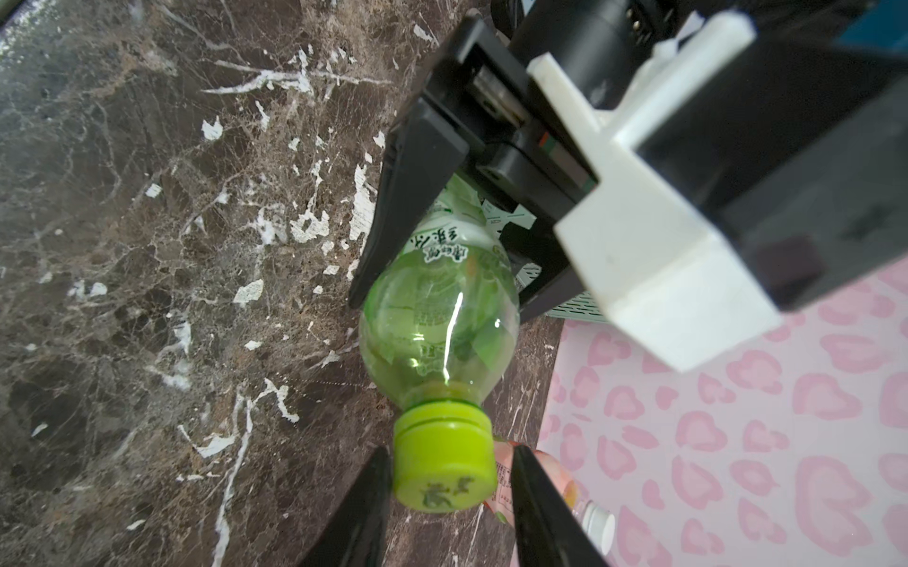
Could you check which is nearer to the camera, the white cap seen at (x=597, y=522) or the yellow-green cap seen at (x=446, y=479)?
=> yellow-green cap
